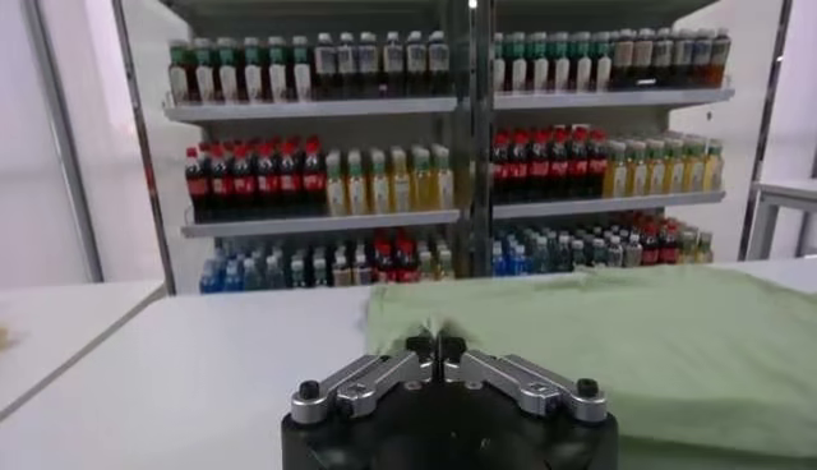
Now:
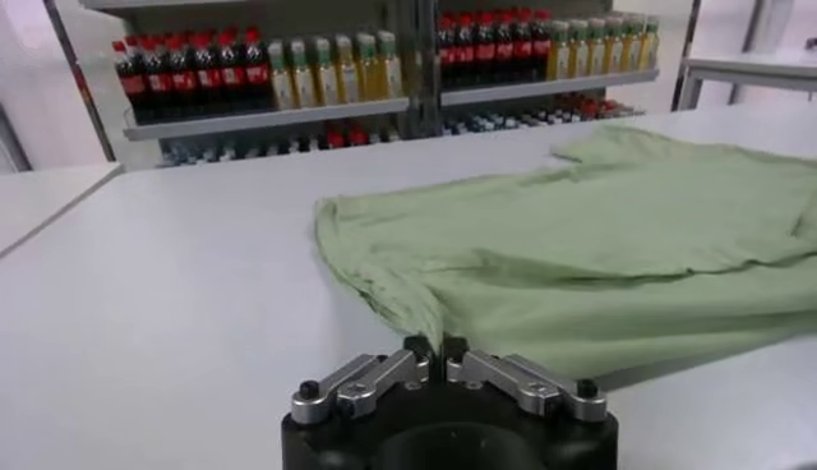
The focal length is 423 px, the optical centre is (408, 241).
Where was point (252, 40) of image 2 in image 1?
[311, 150]
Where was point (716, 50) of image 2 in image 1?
[784, 174]
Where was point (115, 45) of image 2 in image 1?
[189, 151]
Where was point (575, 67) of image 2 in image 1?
[633, 186]
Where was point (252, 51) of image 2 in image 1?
[310, 160]
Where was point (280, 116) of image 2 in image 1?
[330, 222]
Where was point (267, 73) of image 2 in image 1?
[322, 181]
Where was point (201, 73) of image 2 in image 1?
[260, 178]
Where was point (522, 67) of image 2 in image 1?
[577, 184]
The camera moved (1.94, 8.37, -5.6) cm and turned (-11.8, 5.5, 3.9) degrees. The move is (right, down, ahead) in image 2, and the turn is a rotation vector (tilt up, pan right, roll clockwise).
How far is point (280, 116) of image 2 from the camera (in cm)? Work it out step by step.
In image 1: (330, 222)
Lens distortion: small
With the camera's turn undone = (330, 222) rotated by (11.8, -5.5, -3.9) degrees = (280, 138)
Parallax in y = 138 - 116 = 22 px
Pixels from centre = 138 - 241 = -103 px
Depth = (focal length × move down - pixels from centre × move ahead) / parallax = (423 × 8.37 - (-103) × (-5.6)) / 22 = (3540.51 - 576.8) / 22 = 2963.71 / 22 = 134.7 cm
